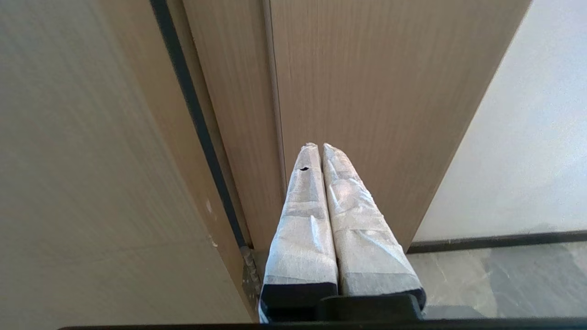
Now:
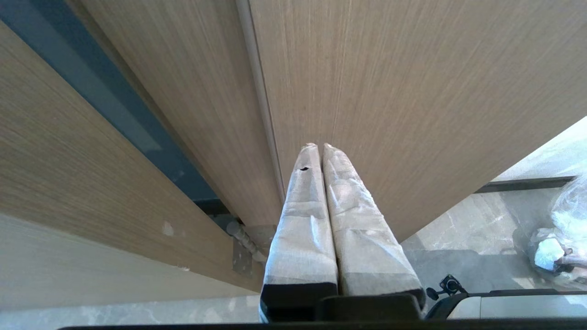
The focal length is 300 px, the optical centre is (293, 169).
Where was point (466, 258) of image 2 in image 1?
[462, 312]
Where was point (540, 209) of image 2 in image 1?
[526, 264]
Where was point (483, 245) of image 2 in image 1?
[478, 299]
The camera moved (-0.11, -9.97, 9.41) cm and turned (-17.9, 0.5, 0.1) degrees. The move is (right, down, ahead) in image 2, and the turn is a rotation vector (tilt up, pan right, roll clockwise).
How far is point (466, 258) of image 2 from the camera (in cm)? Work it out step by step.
In image 1: (462, 312)
Lens distortion: small
Corrected for the turn = (462, 312) rotated by (17.9, -0.5, -0.1) degrees = (444, 208)
Disparity in y = 208 - 258 = -50 px
Pixels from centre = 208 - 169 = 39 px
Depth = (focal length × move down - pixels from centre × move ahead) / disparity = (300 × (-9.97) - 39 × 9.41) / (-50) = (-2991 - 366.99) / (-50) = -3357.99 / (-50) = 67.2 cm
